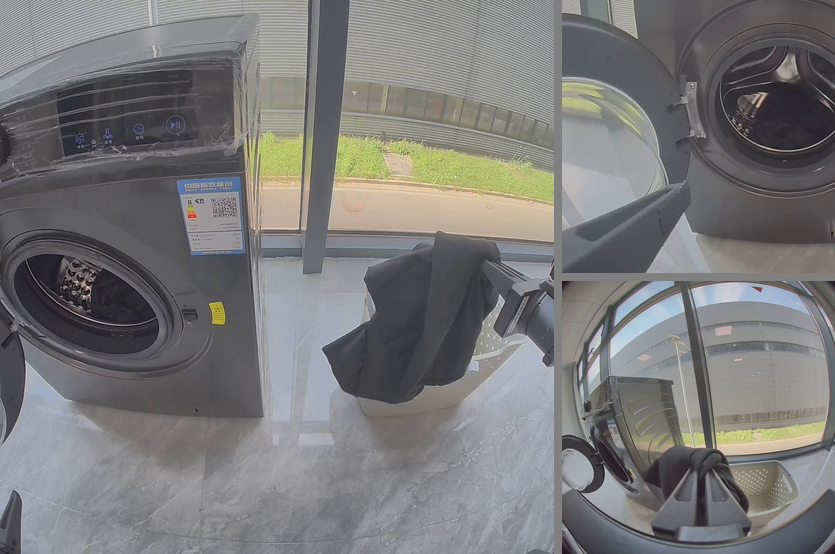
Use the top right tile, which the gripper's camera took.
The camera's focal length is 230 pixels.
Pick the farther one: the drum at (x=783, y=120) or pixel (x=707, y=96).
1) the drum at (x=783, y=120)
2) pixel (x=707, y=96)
1)
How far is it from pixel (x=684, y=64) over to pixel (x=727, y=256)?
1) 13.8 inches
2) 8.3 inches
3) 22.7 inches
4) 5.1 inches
3)
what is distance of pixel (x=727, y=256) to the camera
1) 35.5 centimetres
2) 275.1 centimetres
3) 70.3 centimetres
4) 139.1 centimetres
3)
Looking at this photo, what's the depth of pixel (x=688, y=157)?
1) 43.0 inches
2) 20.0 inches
2)
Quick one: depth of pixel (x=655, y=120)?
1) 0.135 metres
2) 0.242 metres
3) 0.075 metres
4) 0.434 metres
4)
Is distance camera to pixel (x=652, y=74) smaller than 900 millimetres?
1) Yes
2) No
1)
